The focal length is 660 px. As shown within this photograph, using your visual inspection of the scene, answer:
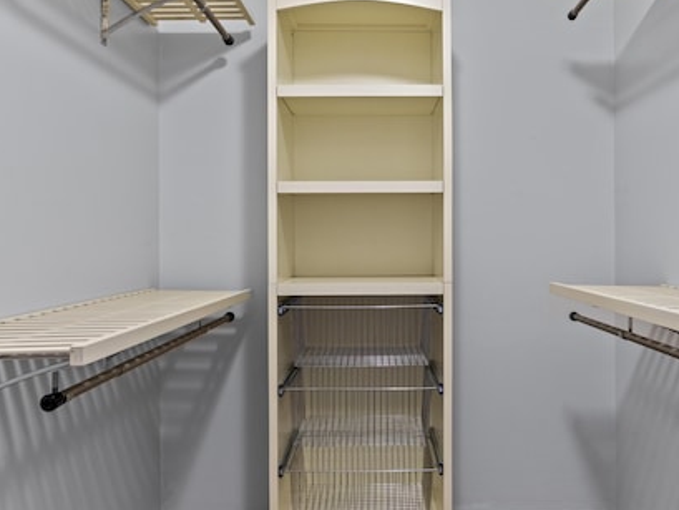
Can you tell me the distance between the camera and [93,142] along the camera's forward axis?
77.2 inches

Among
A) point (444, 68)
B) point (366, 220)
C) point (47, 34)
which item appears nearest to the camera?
point (47, 34)

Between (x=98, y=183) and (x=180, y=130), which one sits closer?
(x=98, y=183)

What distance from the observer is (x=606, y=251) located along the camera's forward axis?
8.00 ft

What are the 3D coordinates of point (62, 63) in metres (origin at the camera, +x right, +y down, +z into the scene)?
(-0.71, -0.49, 1.77)

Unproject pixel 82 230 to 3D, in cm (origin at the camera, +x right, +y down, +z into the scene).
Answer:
(-70, -7, 187)

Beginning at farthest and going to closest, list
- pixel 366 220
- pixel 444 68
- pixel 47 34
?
pixel 366 220 > pixel 444 68 > pixel 47 34

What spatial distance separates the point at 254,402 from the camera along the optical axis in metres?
2.50

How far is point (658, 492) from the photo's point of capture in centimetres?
202

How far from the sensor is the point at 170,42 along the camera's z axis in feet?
8.28

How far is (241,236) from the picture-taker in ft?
8.24

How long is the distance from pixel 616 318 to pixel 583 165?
59 centimetres

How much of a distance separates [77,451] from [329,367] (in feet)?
2.85

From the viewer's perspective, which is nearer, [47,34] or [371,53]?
[47,34]

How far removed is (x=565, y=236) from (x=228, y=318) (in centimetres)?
127

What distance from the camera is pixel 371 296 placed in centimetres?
227

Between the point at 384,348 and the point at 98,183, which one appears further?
the point at 384,348

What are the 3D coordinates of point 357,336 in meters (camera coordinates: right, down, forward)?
(0.07, 0.29, 2.39)

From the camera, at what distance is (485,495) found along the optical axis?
2464 millimetres

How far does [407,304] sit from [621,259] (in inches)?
32.9

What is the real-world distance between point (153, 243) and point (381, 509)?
1.24 m

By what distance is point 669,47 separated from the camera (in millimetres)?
1962

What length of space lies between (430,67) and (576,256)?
894 mm
